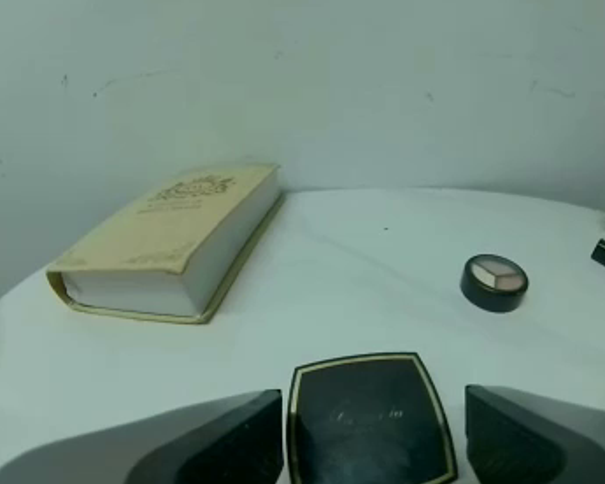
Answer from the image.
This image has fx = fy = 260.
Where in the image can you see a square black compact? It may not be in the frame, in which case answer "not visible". [370, 427]
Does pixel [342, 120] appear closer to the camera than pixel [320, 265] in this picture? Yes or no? no
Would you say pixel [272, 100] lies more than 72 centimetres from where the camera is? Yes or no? no
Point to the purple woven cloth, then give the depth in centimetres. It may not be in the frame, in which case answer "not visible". not visible
